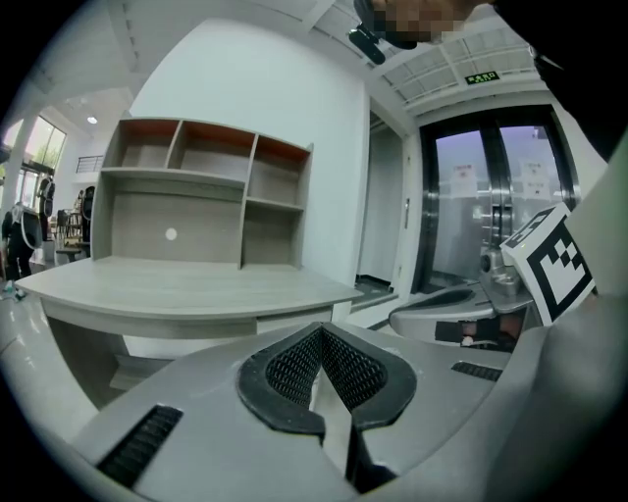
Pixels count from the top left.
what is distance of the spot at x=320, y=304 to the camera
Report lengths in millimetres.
331 millimetres
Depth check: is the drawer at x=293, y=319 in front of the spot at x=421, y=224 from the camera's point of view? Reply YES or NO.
YES
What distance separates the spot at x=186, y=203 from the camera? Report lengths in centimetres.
47.2 centimetres
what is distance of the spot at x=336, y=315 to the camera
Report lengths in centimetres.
100.3 centimetres
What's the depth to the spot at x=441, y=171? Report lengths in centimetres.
141.8 centimetres
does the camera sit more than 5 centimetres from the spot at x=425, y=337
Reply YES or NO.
YES
